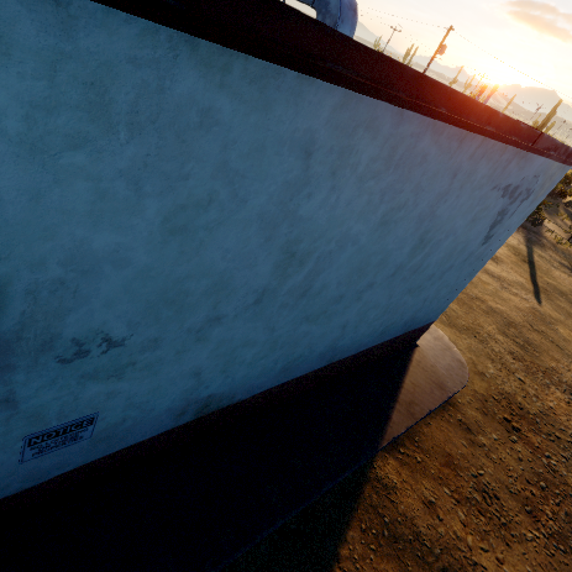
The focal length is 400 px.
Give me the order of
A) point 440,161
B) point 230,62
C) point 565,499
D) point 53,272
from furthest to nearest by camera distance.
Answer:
point 565,499 → point 440,161 → point 53,272 → point 230,62

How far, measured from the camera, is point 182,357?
3.65m

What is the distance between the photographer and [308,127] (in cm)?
253

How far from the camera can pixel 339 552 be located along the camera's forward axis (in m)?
5.42

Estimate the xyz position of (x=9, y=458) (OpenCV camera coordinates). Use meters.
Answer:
(-2.19, 1.35, 3.13)

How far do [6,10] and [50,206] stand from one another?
0.86 metres

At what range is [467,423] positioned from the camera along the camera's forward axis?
28.1ft

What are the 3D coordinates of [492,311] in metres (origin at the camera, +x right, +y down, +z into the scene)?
(6.50, 0.73, 13.27)

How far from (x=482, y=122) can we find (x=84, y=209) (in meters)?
3.66

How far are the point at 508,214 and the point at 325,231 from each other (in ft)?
15.8

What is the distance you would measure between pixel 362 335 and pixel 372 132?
4245mm

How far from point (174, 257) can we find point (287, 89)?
1295mm

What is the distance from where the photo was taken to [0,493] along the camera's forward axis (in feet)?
11.2

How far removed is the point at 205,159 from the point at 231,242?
0.81 metres

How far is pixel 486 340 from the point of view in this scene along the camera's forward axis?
456 inches

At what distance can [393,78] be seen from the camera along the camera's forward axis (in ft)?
8.41

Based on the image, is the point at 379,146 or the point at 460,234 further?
the point at 460,234

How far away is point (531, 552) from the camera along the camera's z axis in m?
6.84

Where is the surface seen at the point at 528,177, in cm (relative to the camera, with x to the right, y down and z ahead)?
(366, -169, 616)

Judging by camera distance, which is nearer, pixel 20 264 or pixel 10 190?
pixel 10 190

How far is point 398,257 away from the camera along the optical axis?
205 inches

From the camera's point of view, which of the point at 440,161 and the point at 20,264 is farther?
the point at 440,161

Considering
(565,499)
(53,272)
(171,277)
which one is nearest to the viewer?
(53,272)
